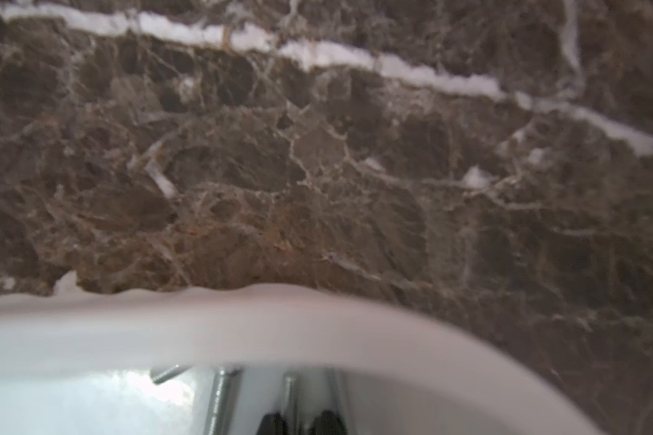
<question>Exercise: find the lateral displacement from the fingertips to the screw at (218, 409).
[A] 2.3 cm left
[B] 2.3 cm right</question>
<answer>[A]</answer>
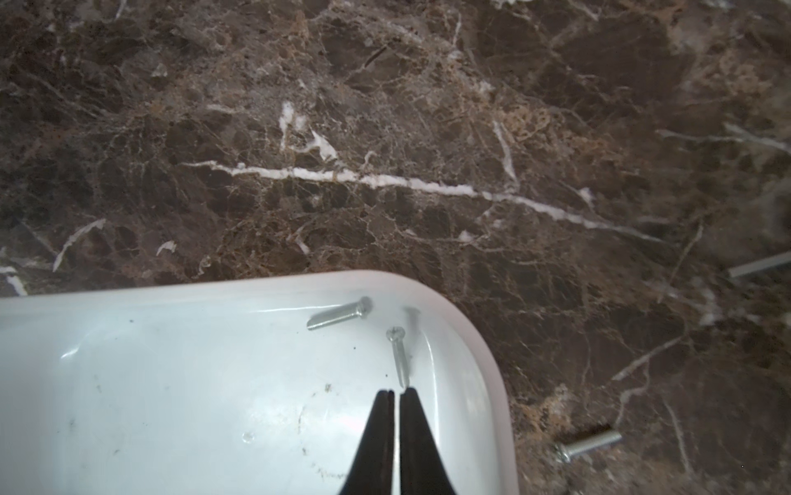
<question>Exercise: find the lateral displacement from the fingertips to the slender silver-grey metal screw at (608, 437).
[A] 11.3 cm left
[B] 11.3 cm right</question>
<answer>[B]</answer>
